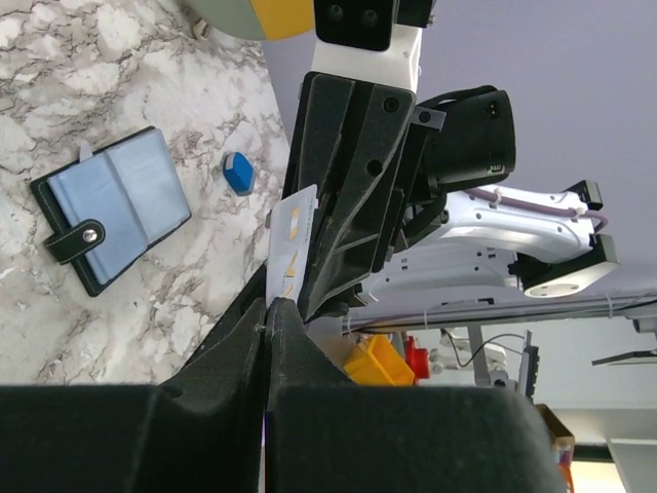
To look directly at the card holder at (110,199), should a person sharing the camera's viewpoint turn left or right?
left

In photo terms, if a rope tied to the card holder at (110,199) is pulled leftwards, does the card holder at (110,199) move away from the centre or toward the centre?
away from the centre

